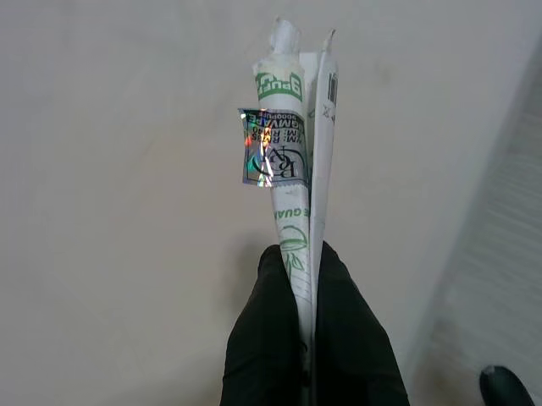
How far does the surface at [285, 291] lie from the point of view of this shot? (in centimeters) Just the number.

7.2

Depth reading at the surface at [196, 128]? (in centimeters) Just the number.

32.0

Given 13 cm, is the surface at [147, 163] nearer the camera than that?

No

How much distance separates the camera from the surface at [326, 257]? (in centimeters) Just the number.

7.9

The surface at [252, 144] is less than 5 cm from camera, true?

No

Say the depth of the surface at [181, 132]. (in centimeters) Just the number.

32.1

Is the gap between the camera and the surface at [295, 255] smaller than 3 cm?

No

